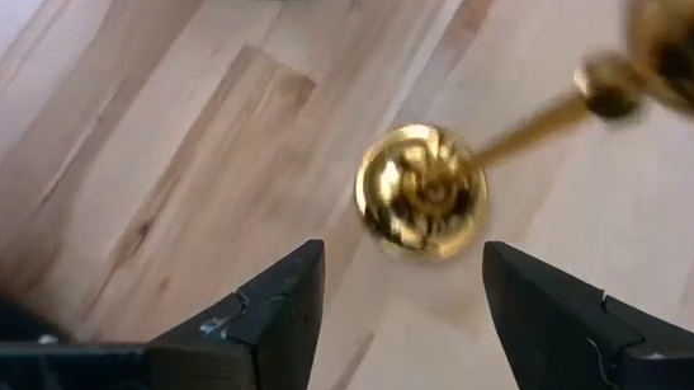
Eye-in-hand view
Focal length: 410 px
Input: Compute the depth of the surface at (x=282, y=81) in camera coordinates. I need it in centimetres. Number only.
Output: 21.6
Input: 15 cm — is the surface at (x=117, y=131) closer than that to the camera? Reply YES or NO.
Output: NO
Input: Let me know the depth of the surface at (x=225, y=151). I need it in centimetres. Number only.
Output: 21.2
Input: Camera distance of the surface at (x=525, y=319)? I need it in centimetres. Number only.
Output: 7.9
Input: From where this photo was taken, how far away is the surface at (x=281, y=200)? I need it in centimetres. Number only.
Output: 21.2
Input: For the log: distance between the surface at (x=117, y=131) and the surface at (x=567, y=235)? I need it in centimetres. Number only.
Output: 24.2
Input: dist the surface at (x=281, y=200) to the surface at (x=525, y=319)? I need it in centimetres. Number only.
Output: 15.1
